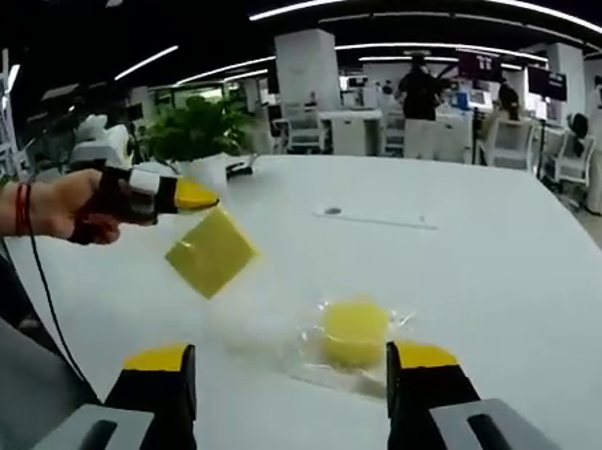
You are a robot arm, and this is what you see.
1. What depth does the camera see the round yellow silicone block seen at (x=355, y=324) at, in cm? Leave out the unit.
29.4
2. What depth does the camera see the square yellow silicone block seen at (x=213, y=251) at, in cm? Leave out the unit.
28.7
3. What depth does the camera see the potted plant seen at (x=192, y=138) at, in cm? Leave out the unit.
76.2
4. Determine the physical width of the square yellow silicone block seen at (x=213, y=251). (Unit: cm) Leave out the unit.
7.9
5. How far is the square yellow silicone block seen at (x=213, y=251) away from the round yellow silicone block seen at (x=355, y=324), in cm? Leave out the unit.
17.5
